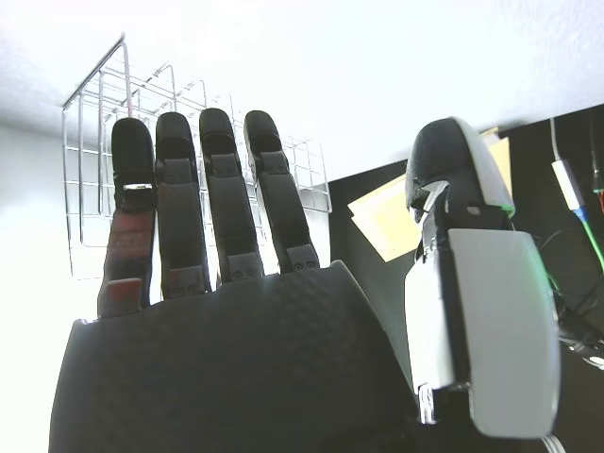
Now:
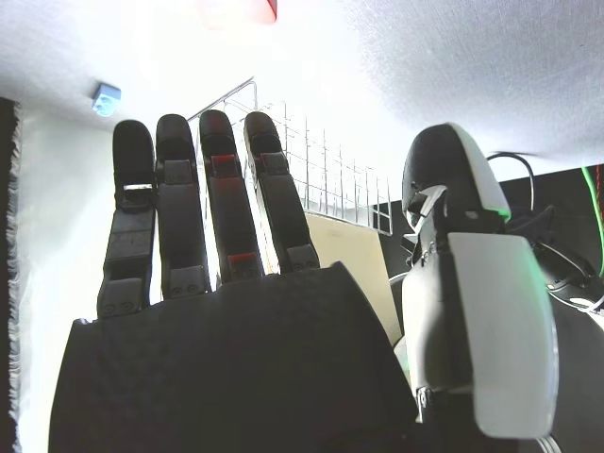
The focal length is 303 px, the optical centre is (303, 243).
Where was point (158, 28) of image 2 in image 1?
out of view
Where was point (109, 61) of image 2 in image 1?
out of view
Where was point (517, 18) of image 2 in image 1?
out of view
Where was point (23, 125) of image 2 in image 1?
out of view
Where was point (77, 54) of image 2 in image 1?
out of view
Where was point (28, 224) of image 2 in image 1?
out of view
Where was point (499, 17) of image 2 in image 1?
out of view
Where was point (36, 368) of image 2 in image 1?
out of view
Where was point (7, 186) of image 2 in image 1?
out of view
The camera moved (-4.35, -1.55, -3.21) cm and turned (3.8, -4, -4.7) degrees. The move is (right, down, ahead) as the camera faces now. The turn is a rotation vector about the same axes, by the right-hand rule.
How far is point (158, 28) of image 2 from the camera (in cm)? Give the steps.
Match in image 1: out of view, so can't triangulate
Depth ≈ 16.1 cm
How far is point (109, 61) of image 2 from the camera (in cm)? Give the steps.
Match in image 1: out of view, so can't triangulate
Depth ≈ 18.2 cm
